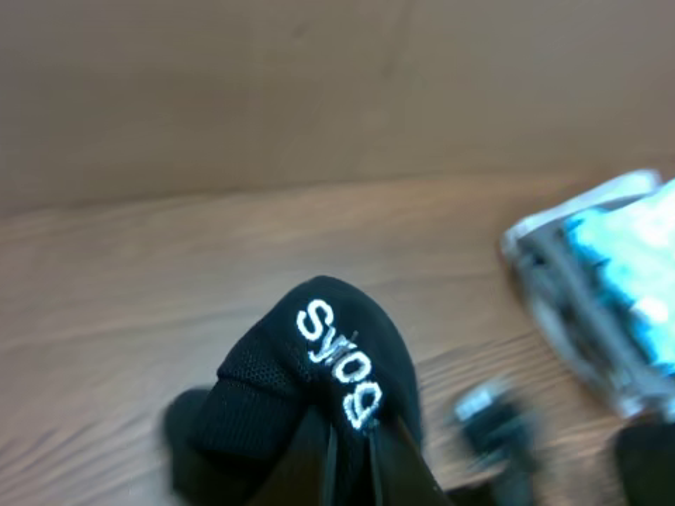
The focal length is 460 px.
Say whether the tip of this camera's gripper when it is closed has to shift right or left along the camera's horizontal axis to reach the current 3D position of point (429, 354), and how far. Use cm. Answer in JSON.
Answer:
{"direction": "right", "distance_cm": 10.6}

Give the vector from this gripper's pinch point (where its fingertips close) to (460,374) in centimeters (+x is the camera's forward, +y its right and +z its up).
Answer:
(43.2, 14.1, -10.8)

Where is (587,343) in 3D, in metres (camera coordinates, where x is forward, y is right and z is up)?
(0.520, 0.292, -0.106)

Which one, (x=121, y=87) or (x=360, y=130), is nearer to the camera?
(x=121, y=87)

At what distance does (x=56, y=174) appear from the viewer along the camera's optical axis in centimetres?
49.0

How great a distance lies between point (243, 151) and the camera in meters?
0.524

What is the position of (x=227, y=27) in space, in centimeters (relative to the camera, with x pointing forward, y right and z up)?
(37.6, -9.0, 18.5)

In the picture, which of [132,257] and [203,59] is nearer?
[203,59]

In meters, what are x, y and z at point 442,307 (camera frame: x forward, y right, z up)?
(0.566, 0.131, -0.068)

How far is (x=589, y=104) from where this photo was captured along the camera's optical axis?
601mm

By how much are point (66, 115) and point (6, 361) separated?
0.798ft

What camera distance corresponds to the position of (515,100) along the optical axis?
1.823 feet

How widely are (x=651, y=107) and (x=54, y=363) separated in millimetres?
826

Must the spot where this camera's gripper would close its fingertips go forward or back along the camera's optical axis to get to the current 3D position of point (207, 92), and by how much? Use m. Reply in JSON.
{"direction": "forward", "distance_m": 0.338}

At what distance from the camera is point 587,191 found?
71.7cm

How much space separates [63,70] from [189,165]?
164 mm

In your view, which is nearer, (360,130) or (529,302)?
(360,130)

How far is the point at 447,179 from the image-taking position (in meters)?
0.675

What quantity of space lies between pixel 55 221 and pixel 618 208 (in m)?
0.682

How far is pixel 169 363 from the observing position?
0.476m

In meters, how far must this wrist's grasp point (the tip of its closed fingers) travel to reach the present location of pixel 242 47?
0.378

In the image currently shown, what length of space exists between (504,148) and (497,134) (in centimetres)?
4.2

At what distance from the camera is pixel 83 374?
0.456m

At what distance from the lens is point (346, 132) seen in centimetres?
53.8

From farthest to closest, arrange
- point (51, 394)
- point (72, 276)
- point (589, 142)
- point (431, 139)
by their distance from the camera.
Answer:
point (589, 142)
point (431, 139)
point (72, 276)
point (51, 394)

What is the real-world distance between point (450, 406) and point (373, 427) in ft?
1.536

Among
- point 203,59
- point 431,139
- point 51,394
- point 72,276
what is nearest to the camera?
point 203,59
